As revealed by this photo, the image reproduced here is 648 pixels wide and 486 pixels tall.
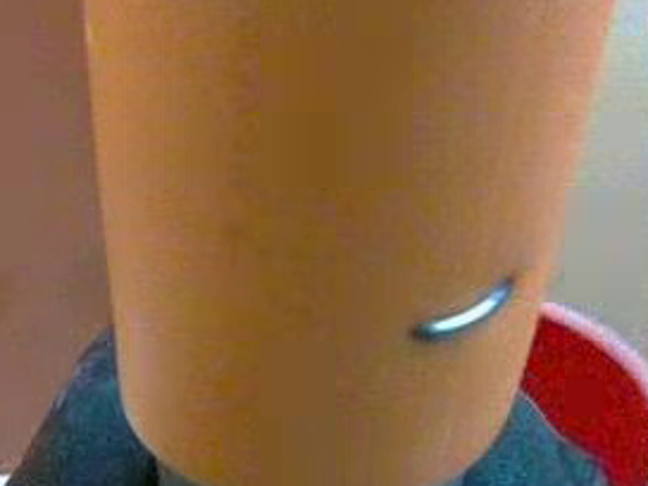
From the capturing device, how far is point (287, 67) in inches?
1.99

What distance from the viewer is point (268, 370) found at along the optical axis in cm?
5.4

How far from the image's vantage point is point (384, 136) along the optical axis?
0.173 feet

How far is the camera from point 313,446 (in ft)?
0.180

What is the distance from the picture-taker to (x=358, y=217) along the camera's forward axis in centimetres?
5.5

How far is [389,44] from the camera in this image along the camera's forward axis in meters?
0.050

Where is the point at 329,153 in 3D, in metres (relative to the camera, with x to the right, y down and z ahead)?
(0.000, -0.005, 0.053)

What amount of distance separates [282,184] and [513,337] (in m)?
0.017

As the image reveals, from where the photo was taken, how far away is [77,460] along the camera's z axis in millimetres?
65

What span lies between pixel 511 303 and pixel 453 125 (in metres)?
0.011

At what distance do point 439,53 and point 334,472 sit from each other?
0.078 ft

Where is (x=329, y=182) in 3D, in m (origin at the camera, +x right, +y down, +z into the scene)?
(0.000, -0.003, 0.054)

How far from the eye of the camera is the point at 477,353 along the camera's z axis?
57 millimetres

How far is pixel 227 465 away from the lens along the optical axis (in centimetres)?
5.6

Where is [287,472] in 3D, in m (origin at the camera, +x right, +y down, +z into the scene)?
(-0.002, 0.013, 0.055)
